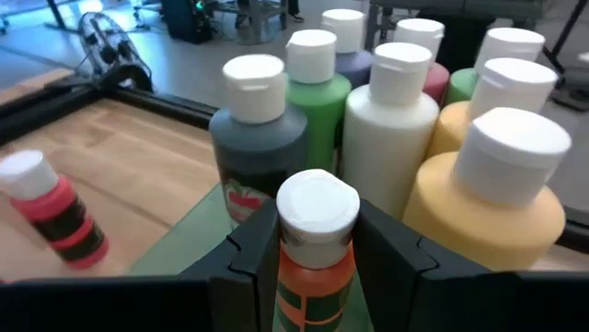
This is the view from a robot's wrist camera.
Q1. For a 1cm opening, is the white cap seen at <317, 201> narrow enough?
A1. no

